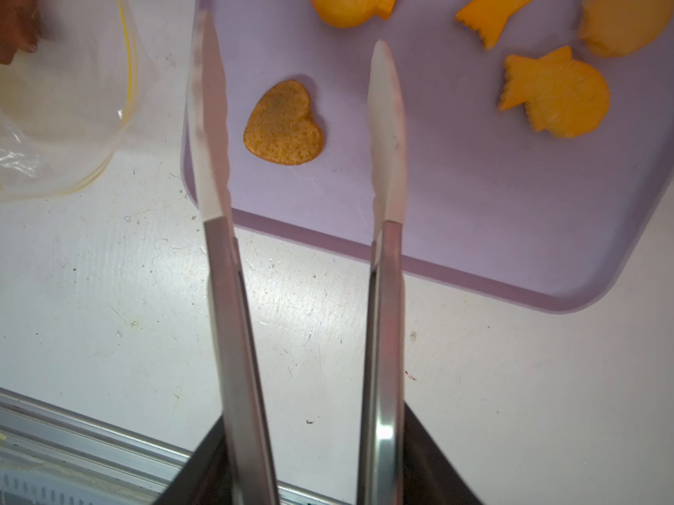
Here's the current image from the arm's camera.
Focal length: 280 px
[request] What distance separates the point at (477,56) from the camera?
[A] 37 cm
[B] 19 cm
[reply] [B]
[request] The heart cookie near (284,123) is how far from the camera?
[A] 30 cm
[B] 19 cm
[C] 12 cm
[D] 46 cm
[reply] [B]
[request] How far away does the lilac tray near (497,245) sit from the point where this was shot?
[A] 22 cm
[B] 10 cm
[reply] [A]
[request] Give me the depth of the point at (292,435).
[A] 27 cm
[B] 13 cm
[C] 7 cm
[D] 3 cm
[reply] [A]
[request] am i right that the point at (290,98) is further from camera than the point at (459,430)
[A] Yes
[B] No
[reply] [B]
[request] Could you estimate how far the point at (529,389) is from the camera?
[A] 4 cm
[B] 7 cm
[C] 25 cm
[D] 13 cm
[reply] [C]
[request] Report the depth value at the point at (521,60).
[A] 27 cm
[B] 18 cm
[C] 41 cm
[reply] [B]
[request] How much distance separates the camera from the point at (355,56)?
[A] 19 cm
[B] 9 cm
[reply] [A]
